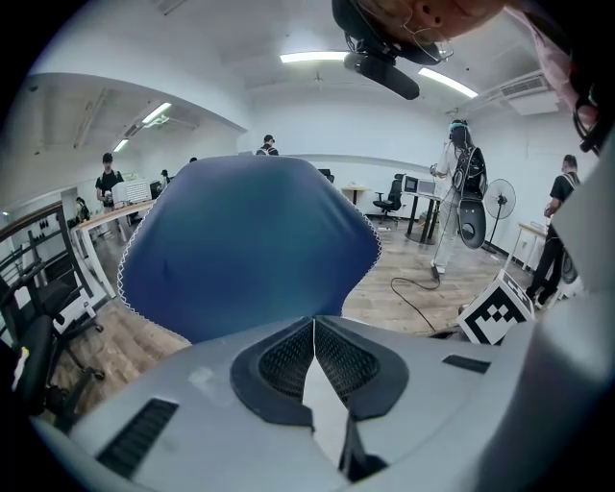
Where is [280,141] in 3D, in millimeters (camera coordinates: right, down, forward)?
(-680, -2342, 2817)

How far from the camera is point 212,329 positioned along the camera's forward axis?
0.213 m

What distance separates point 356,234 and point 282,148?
3.464m

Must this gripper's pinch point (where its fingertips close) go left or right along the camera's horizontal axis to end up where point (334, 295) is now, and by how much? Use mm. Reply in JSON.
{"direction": "right", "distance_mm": 49}

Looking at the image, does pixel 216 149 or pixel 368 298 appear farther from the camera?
pixel 216 149

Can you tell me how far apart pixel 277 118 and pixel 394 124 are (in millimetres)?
2591

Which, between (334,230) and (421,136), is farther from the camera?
(421,136)

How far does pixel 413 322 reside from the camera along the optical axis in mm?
764

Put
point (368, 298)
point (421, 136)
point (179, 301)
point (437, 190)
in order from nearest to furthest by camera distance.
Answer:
point (179, 301) → point (368, 298) → point (437, 190) → point (421, 136)

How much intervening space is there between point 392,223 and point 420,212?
3.634ft

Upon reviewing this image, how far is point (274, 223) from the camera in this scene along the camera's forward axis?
24.3 centimetres

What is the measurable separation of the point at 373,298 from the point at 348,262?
857 millimetres

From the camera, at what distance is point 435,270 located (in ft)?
4.049

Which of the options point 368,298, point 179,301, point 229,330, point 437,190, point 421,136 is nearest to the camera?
point 179,301

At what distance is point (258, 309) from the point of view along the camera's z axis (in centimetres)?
24.8

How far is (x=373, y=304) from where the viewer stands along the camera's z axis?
0.934 metres

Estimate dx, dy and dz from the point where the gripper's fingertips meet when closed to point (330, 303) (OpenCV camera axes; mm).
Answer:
(38, 81, 218)

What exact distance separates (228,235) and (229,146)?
162.54 inches

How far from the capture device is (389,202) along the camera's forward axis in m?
2.905

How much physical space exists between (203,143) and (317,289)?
4793mm

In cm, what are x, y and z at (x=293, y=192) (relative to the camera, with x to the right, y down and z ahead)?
(-3.1, -9.8, 25.7)

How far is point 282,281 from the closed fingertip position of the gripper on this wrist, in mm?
162

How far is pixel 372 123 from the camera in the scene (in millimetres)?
2447

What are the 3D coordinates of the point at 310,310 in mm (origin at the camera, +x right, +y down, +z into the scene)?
(1, 144, 307)

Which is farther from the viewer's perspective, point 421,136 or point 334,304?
point 421,136

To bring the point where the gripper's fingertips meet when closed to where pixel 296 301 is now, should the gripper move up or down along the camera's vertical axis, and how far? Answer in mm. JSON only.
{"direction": "down", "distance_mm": 59}

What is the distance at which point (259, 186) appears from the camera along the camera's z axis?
230mm
